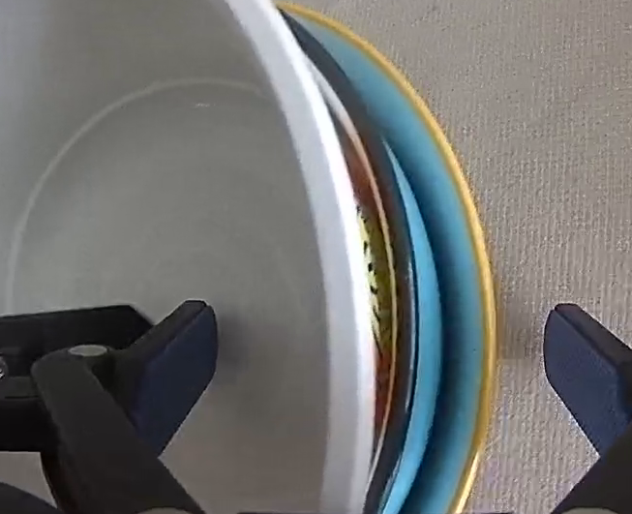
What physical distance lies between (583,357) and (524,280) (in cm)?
6.5

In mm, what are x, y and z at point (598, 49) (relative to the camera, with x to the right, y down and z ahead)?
(75, -54, 175)

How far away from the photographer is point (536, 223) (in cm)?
17.5

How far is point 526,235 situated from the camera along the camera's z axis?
0.577 ft

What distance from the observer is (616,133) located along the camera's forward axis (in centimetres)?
16.8

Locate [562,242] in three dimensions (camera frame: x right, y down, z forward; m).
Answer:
(0.060, -0.003, 0.171)

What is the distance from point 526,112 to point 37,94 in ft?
0.400

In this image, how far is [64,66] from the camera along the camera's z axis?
0.436 ft

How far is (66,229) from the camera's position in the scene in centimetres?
15.1

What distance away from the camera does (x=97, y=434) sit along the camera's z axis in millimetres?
75

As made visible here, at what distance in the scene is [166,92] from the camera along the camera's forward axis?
5.47 inches

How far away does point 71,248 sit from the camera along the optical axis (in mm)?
152

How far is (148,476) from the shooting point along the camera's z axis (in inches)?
2.67

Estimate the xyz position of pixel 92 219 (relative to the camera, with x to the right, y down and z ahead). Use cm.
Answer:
(-4.8, -0.7, 15.0)
